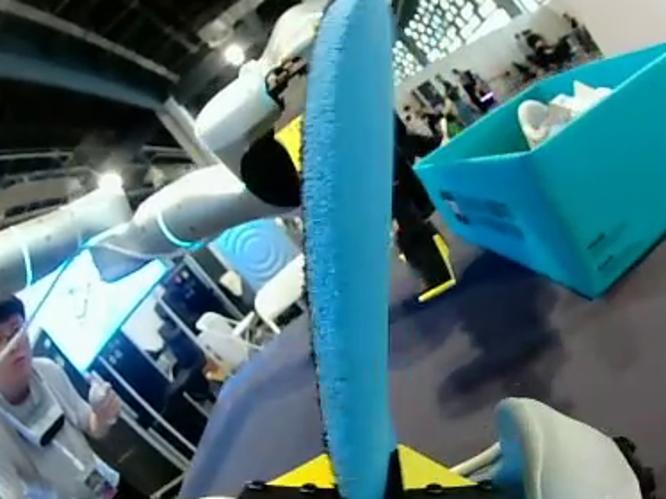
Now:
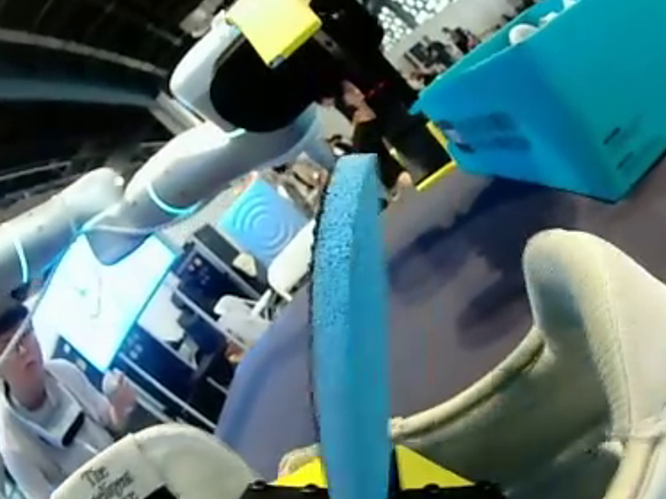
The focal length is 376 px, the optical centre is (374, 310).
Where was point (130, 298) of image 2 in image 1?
[117, 304]
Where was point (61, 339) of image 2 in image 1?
[43, 333]
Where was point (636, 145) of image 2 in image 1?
[618, 249]
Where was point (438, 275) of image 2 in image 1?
[425, 344]
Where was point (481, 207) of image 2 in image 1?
[470, 280]
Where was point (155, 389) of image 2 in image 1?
[131, 397]
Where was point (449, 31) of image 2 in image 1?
[459, 72]
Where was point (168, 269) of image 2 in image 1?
[157, 281]
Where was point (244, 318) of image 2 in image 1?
[225, 336]
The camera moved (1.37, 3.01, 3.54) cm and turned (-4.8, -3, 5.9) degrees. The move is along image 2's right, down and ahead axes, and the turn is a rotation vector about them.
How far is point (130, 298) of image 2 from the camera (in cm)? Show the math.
In image 1: (117, 304)
Lens distortion: too large to triangulate
Depth ≈ 183.0 cm
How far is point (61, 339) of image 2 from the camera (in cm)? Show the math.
In image 1: (43, 333)
Lens distortion: too large to triangulate
Depth ≈ 190.0 cm
